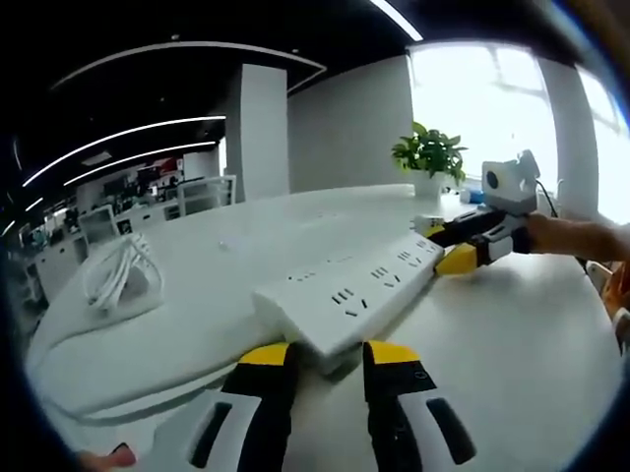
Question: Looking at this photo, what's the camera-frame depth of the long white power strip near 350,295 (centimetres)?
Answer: 13.7 cm

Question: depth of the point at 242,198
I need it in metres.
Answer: 2.335 m

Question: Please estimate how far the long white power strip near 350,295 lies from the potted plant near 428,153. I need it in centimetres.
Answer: 86.5 cm

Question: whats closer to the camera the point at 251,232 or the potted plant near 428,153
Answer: the point at 251,232

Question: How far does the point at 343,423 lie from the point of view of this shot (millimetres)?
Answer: 76 mm

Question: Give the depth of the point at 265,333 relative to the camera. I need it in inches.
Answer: 5.5 in

